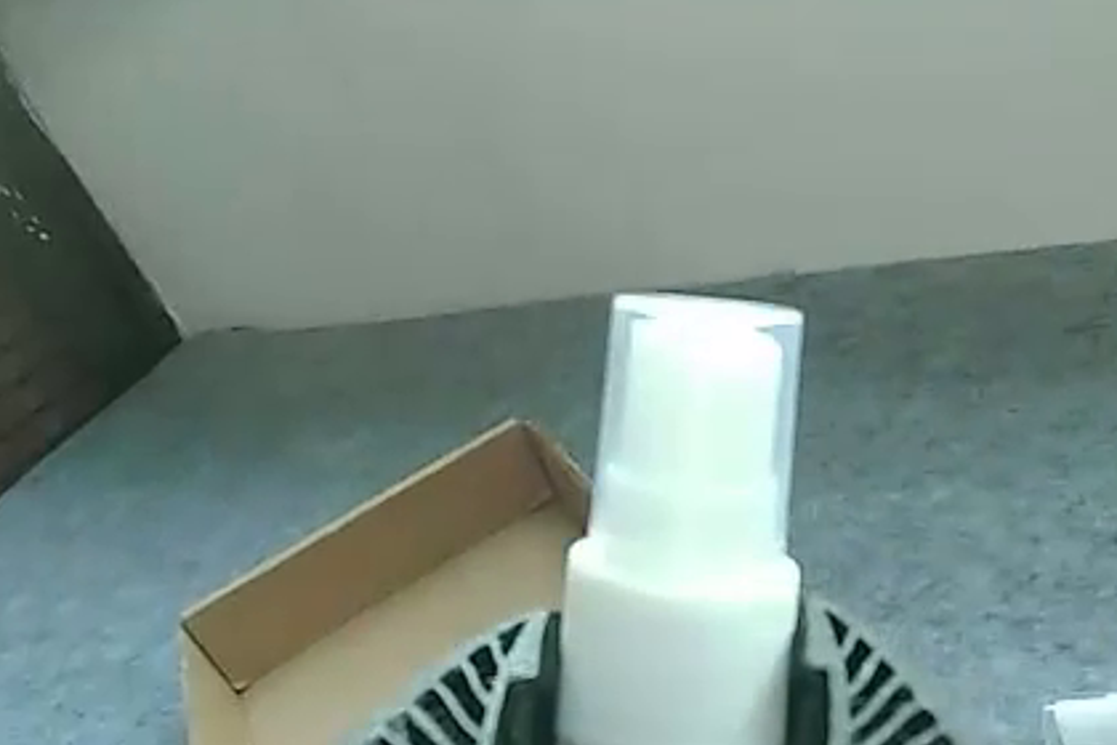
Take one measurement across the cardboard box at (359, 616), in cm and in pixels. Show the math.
True size ≈ 16.1 cm
Endpoints: (190, 736), (575, 465)
Apparent size = √((575 − 190)² + (736 − 465)²) = 471 px
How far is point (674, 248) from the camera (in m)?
0.612
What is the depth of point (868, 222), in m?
0.558
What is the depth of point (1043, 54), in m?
0.479
